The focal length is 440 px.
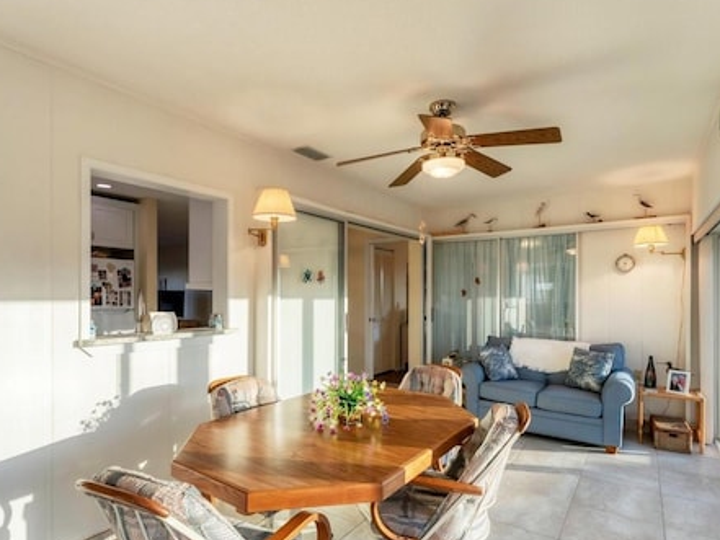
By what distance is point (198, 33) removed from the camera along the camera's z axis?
7.04 feet

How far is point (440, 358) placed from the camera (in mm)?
5886

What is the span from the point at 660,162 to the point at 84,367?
15.6 ft

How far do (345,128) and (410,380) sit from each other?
1.91m

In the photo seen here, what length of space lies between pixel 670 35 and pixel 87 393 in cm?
350

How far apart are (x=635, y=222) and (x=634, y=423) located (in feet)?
7.05

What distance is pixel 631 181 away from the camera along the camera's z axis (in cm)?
456

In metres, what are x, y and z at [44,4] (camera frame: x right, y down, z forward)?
(-1.34, -1.12, 1.96)

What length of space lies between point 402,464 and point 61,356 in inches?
75.5

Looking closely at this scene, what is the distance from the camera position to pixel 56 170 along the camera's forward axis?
7.81 feet

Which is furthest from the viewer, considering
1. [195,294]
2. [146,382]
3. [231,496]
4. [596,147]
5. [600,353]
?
[195,294]

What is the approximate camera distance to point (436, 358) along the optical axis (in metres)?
5.89

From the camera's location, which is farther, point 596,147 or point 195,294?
point 195,294

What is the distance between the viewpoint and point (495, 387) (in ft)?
14.7

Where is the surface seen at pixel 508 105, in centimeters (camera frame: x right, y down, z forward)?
(95, -104, 283)

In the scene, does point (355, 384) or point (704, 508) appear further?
point (704, 508)

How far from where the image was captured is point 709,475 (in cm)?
324

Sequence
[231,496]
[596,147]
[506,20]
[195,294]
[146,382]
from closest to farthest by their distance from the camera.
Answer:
[231,496], [506,20], [146,382], [596,147], [195,294]

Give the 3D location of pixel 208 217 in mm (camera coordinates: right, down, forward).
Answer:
(-1176, -394, 3453)

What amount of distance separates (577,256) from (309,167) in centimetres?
317

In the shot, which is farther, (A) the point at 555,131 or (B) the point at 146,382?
(B) the point at 146,382

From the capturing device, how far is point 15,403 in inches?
85.3

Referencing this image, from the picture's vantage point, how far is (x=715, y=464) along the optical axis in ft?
11.3
